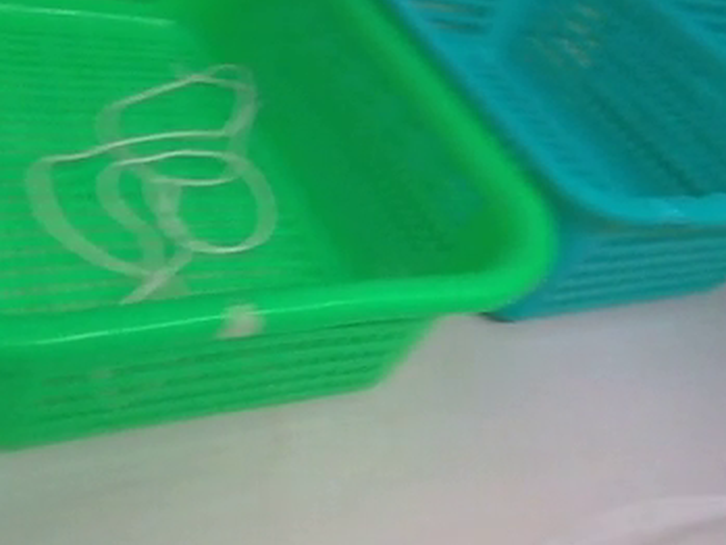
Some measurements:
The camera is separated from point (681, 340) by 47 cm.
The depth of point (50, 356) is 21 cm.
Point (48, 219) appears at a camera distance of 37 cm.
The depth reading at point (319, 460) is 32 cm.
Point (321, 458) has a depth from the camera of 32 cm.
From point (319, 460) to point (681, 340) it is 25 cm.
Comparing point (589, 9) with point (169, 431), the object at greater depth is point (589, 9).
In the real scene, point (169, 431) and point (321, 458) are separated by 6 cm, point to point.
